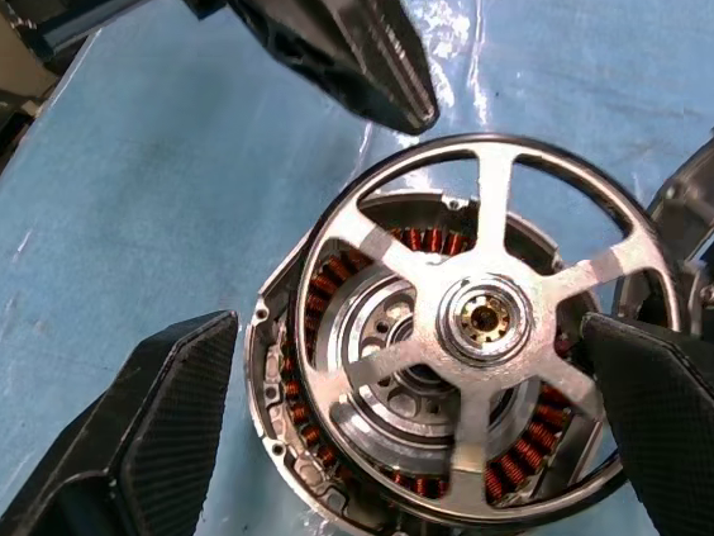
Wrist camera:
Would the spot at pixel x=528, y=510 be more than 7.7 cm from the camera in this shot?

Yes

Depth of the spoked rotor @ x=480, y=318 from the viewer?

10.9 cm

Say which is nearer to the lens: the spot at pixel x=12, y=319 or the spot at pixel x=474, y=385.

The spot at pixel x=474, y=385

